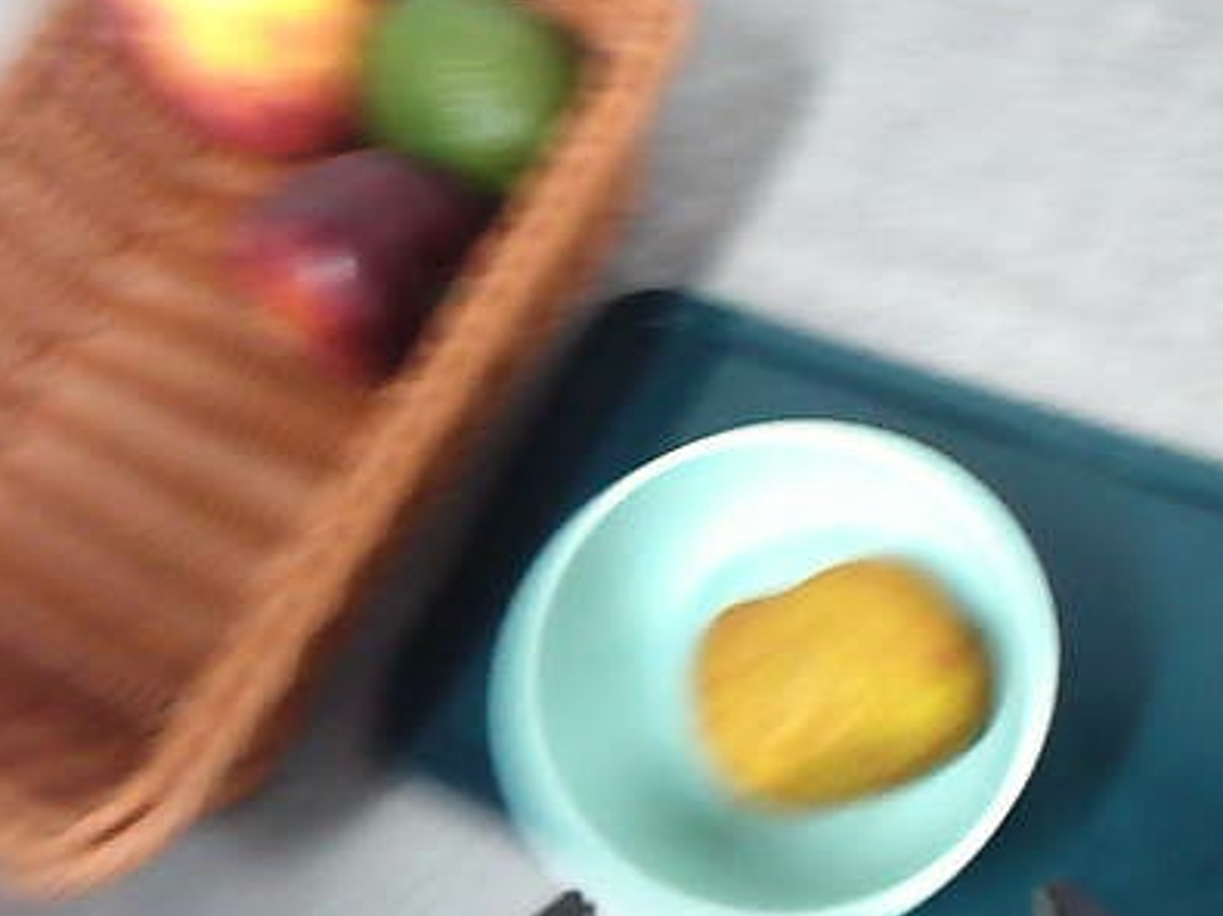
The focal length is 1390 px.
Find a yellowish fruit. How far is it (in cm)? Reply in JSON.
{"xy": [469, 85], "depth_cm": 37.0}
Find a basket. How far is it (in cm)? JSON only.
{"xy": [134, 481], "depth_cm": 41.1}
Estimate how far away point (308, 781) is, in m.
0.377
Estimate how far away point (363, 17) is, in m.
0.400
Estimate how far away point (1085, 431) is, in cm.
36.7
